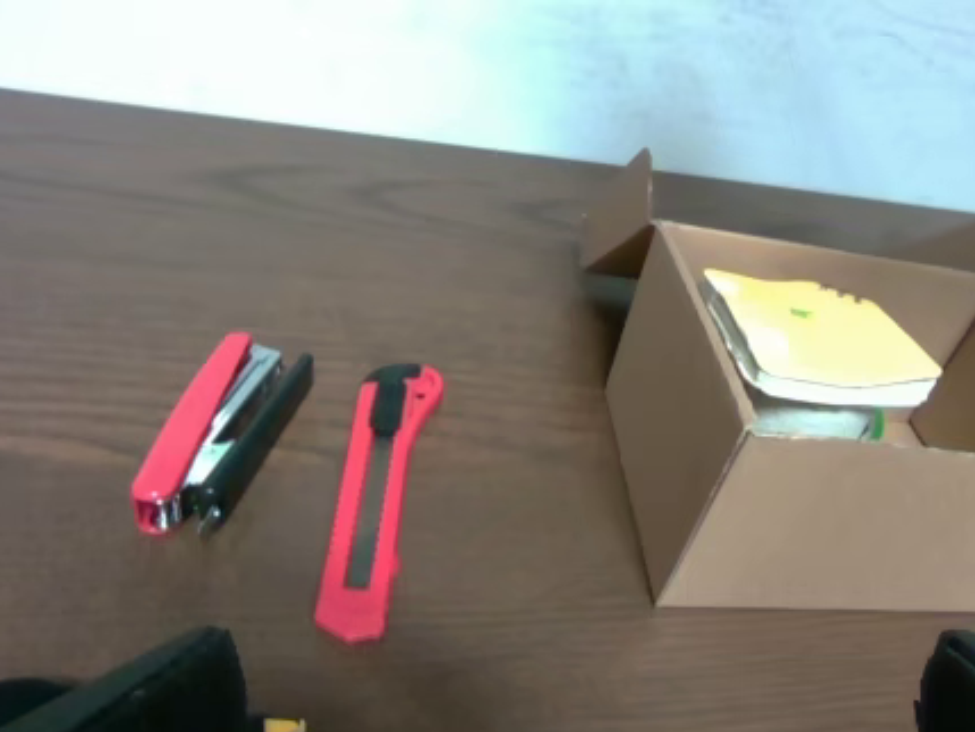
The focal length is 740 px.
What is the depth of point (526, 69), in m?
0.557
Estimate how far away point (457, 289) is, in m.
0.428
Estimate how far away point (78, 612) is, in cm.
23.6
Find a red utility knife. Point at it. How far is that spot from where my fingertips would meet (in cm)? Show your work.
Where the fingertips would meet: pixel (570, 672), depth ≈ 9.5 cm
Red utility knife: pixel (401, 389), depth ≈ 34.0 cm
Ahead = object depth - fingertip depth = 34.0 - 9.5 = 24.5 cm
Right of the fingertips ≈ -8.0 cm
Down from the fingertips ≈ -4.3 cm
Total distance = √(ahead² + right² + down²) = √(24.5² + (-8.0)² + (-4.3)²) = 26.1 cm
